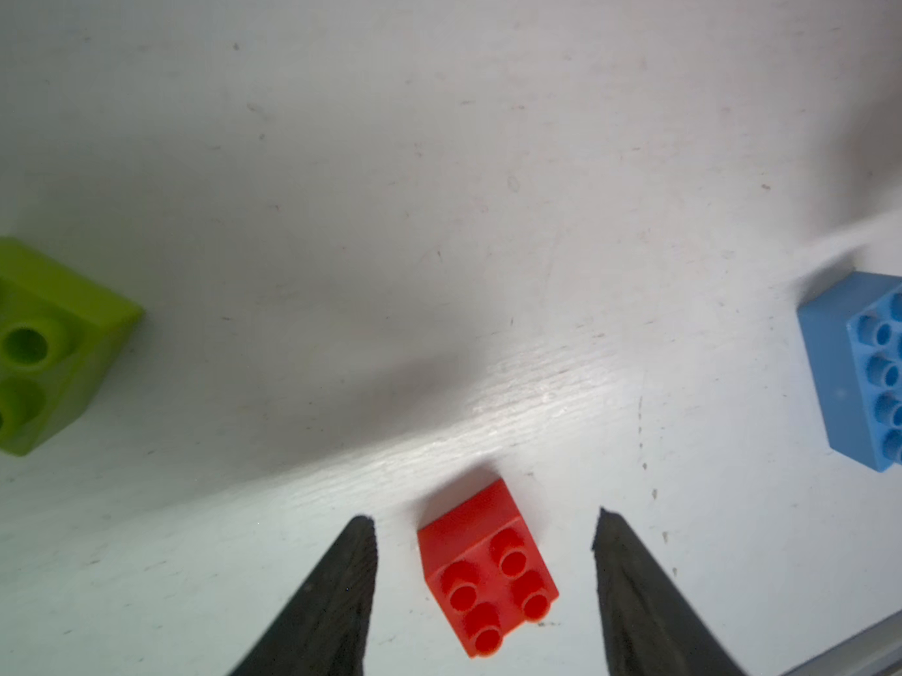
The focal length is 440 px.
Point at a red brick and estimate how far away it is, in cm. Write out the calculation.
Position in the image: (488, 570)
Edge pixels: (436, 600), (534, 544)
Size in pixels = √((534 − 436)² + (600 − 544)²) = 113 px
Physical size ≈ 3.1 cm
Distance from the camera = focal length × physical size / size in pixels = 440 × 3.1 / 113 = 12.1 cm
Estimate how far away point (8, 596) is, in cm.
11.3
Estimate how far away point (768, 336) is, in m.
0.162
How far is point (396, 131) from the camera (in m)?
0.120
